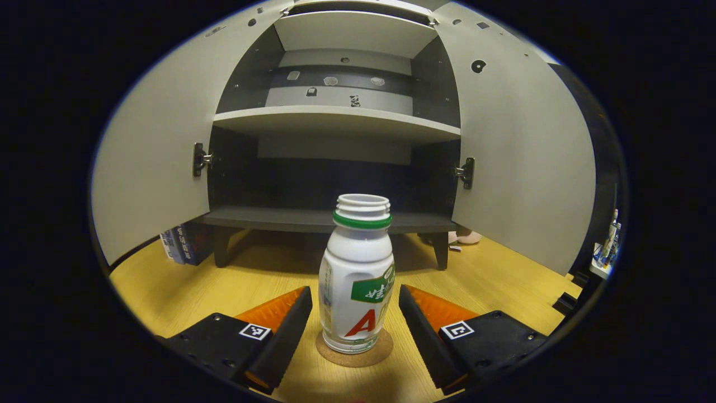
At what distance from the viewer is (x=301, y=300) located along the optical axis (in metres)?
0.117

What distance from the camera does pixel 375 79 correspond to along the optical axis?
473mm

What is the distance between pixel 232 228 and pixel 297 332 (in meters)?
0.276

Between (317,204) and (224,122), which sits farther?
(317,204)

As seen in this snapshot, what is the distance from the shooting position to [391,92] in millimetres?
497

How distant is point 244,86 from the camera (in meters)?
0.277

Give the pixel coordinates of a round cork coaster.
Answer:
(359, 359)

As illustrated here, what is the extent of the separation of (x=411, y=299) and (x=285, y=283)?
0.253m

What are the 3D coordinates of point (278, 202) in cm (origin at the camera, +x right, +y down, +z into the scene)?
(-16.4, -0.1, 34.2)

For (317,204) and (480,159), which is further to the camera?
(317,204)

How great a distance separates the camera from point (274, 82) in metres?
0.424

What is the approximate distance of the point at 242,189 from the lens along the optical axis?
1.251 ft

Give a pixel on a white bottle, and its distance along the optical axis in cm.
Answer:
[356, 280], 10.0 cm

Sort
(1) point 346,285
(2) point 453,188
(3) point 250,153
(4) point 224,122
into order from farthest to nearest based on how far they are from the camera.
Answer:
(3) point 250,153 > (2) point 453,188 > (4) point 224,122 > (1) point 346,285

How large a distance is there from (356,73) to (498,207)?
2.008ft

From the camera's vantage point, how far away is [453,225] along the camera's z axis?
287 mm

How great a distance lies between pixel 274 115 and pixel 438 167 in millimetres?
345

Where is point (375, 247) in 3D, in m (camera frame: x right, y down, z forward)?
(0.010, 0.030, 0.104)

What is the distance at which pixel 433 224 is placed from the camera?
0.288m
